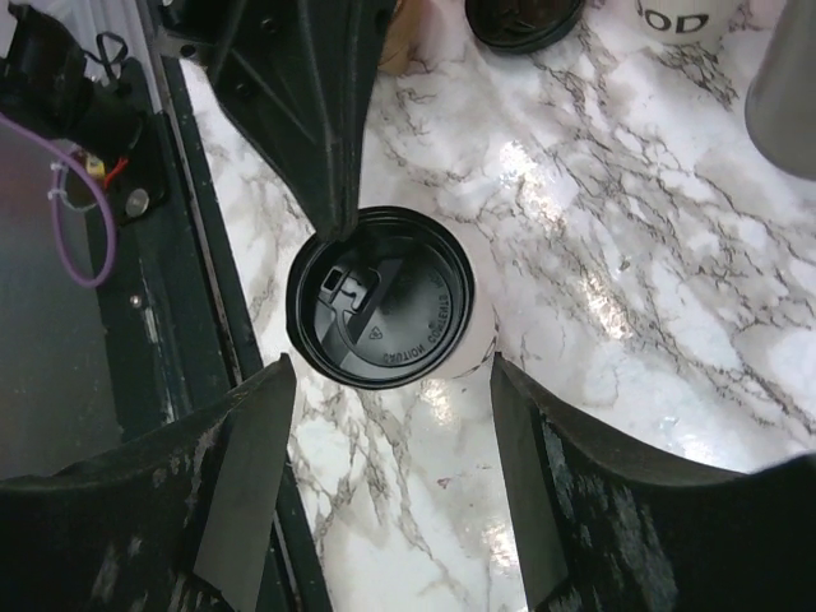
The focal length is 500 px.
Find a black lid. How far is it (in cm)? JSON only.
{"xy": [378, 300], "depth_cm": 25.0}
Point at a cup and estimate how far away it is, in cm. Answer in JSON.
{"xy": [676, 22], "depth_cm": 31.3}
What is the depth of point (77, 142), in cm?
47.6
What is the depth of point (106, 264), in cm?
45.8
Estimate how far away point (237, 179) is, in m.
0.461
